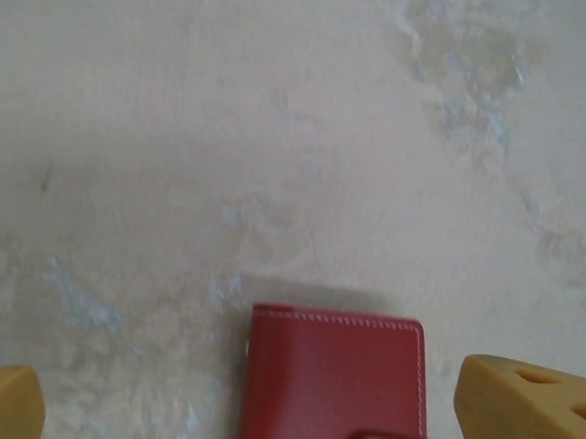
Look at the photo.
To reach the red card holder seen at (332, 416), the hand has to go right.
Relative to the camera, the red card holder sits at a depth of 0.163 metres.
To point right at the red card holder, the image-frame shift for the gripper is down.
